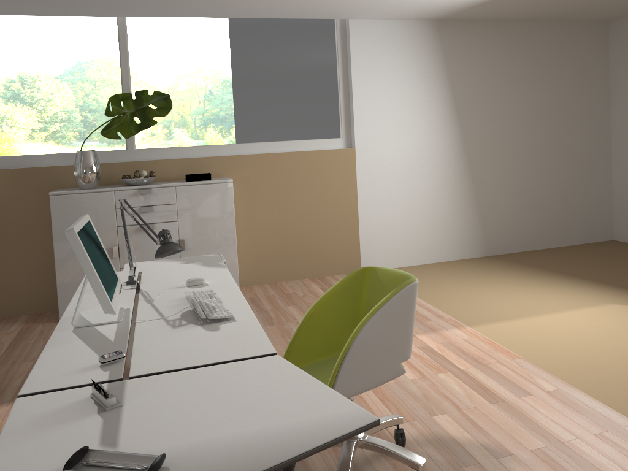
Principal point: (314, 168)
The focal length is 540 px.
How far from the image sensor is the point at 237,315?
2.27 metres

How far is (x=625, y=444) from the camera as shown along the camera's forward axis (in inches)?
93.7

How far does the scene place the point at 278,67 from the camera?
546 centimetres

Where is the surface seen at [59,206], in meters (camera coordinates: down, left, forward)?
(0.31, 2.12, 4.49)

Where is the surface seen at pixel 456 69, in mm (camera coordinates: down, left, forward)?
(-1083, -1558, 5897)

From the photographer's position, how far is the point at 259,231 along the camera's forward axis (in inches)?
211

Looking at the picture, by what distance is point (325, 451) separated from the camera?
245 cm

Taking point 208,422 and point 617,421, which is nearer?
point 208,422

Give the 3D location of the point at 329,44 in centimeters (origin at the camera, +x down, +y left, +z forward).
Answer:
(-129, -16, 560)

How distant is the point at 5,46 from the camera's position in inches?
188

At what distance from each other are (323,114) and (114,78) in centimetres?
206

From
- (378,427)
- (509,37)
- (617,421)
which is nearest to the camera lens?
(378,427)

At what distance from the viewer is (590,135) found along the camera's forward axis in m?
6.43

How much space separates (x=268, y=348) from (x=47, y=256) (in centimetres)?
369

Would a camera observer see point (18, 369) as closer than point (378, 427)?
No

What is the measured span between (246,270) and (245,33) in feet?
7.69

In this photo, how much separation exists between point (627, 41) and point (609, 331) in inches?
155

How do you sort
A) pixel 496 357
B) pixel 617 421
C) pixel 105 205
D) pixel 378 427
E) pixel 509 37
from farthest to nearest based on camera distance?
pixel 509 37 → pixel 105 205 → pixel 496 357 → pixel 617 421 → pixel 378 427

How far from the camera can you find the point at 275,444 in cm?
129

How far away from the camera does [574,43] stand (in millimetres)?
6320

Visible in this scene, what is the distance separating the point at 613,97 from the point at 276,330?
5.00 metres

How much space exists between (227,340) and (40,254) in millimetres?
3532

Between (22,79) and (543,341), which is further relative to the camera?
(22,79)
